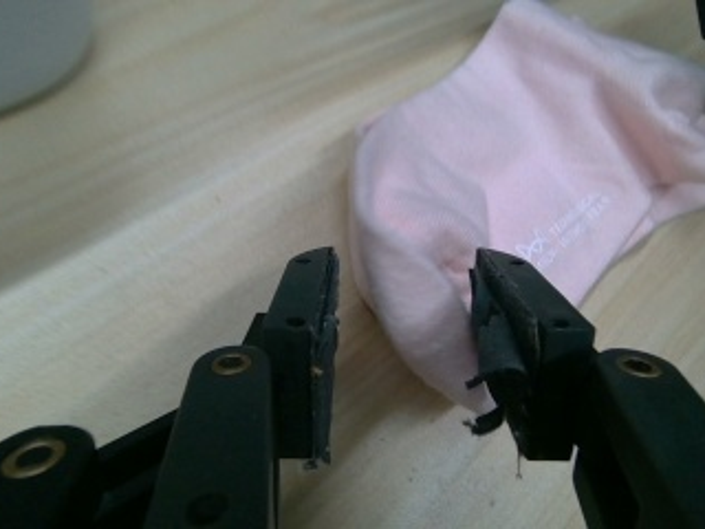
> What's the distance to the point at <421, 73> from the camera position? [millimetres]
around 169mm
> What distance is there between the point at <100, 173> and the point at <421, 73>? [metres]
around 0.109m
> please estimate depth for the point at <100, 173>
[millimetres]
around 124mm
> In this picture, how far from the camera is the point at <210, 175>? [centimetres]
around 13.2cm
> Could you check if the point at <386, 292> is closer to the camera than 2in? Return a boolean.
false
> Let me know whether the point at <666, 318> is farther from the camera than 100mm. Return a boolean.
true
